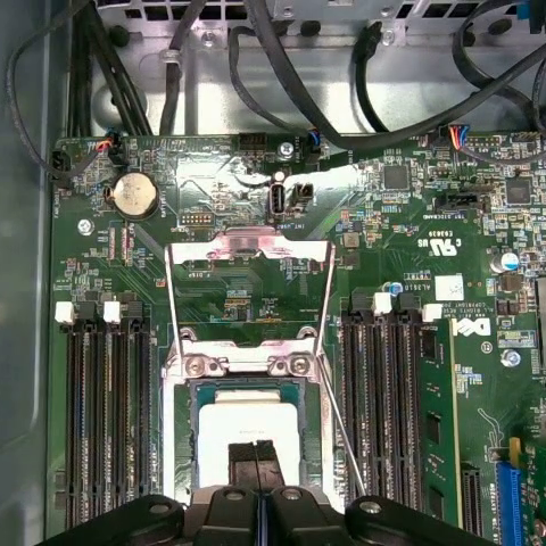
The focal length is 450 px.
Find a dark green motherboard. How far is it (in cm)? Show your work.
Pixel: (367, 262)
Endpoints: (50, 332), (540, 342)
Span in the image = √((540 - 50)² + (342 - 332)²) = 490 px
Physical span ≈ 22.5 cm
Distance from the camera = focal length · physical span / span in the image = 450 · 22.5 / 490 = 20.7 cm
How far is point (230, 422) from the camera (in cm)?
19.4
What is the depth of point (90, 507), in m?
0.20
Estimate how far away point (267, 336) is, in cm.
20.6
